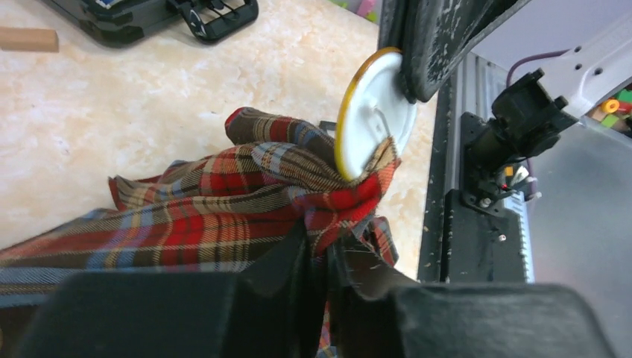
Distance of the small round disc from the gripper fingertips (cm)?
6.8
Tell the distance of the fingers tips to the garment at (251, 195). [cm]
3.6
